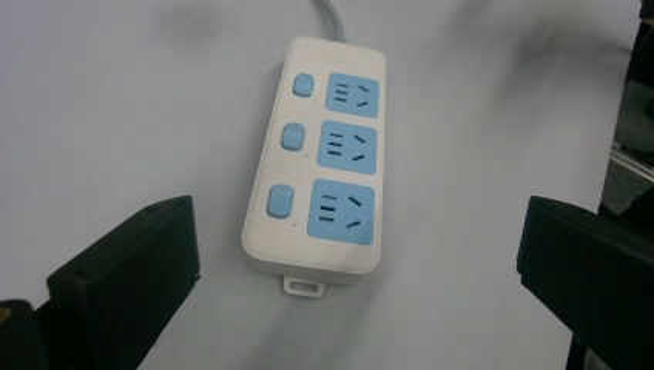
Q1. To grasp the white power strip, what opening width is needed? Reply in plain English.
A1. About 6.8 cm.

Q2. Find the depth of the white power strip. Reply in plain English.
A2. It's 16.9 cm away.

